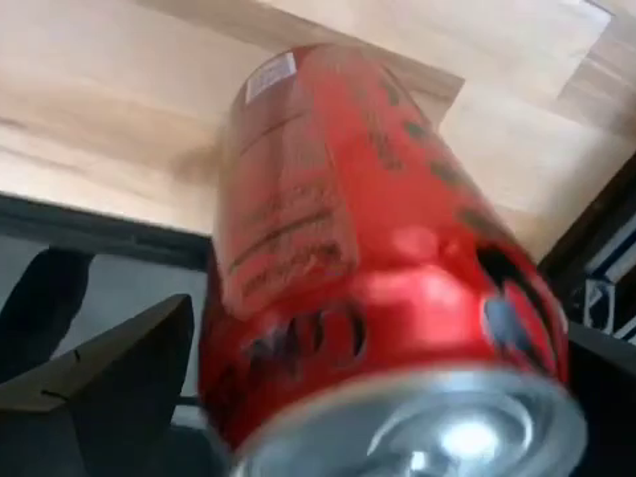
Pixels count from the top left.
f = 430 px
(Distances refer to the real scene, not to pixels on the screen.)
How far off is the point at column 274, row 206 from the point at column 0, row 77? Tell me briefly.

Straight line: 122 mm.

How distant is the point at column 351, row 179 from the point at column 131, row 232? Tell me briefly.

Just about 137 mm.

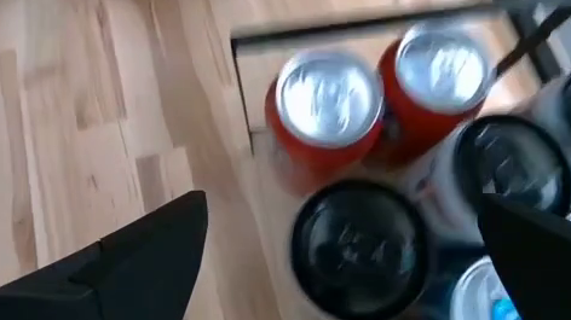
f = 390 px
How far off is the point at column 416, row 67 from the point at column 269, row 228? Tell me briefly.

Straight line: 197 mm.

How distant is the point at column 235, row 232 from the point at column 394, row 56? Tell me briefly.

Just about 208 mm.

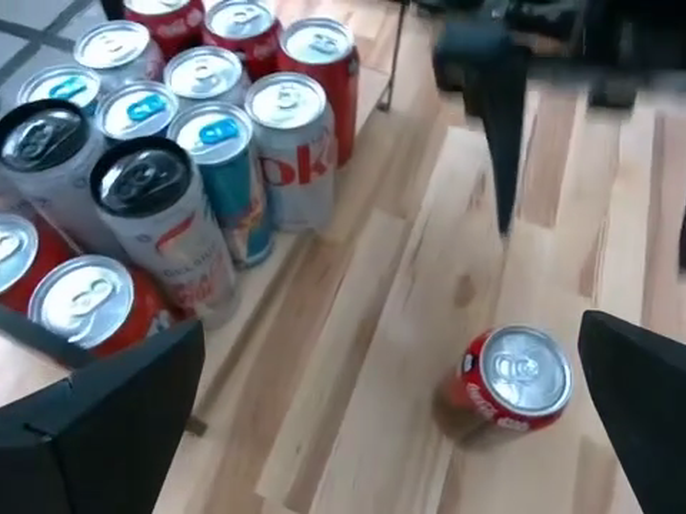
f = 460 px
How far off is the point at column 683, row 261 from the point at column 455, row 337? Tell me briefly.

Straight line: 218 mm.

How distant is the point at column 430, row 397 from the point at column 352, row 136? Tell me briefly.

Just about 236 mm.

